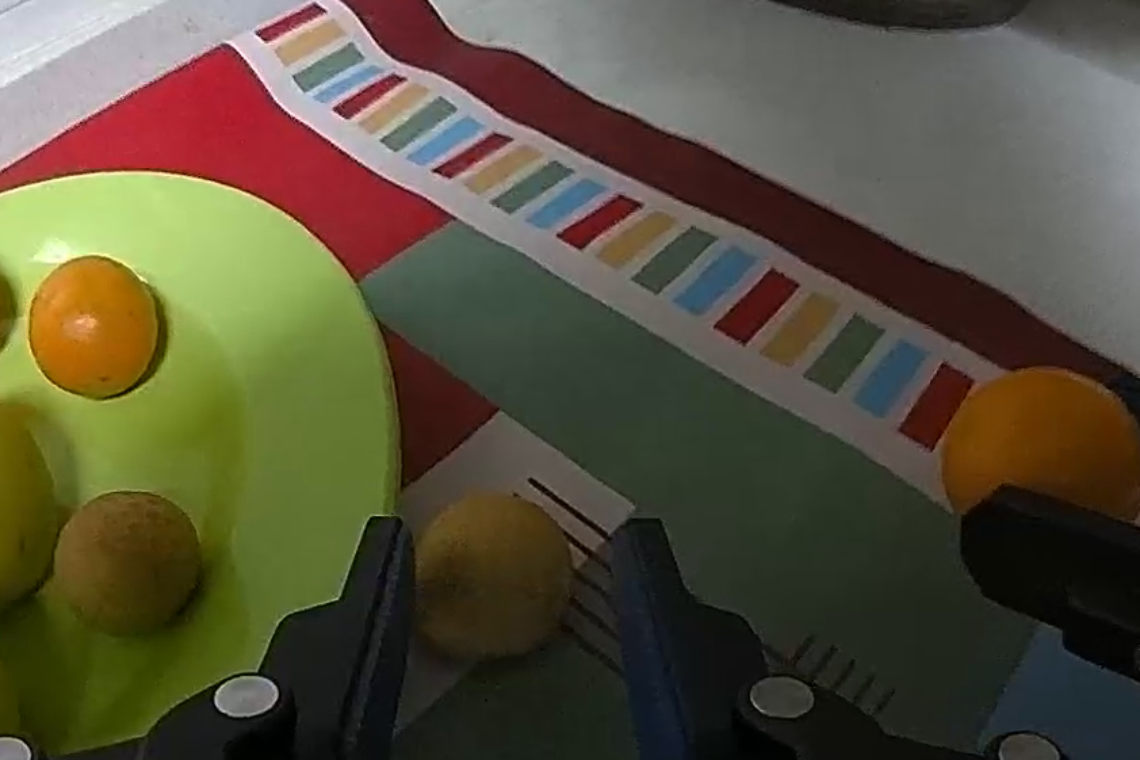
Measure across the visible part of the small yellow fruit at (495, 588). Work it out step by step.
Actual size ≈ 2.8 cm
Opposite edges: (493, 492), (497, 661)
Apparent size = √((497 − 493)² + (661 − 492)²) = 169 px
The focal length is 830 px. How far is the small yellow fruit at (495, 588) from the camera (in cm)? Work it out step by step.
Distance = focal length × actual size ÷ apparent size = 830 × 2.8 ÷ 169 = 13.8 cm
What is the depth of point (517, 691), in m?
0.132
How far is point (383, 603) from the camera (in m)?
0.096
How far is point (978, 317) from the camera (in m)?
0.184
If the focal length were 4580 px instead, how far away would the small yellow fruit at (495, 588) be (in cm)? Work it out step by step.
Distance = focal length × actual size ÷ apparent size = 4580 × 2.8 ÷ 169 = 75.9 cm
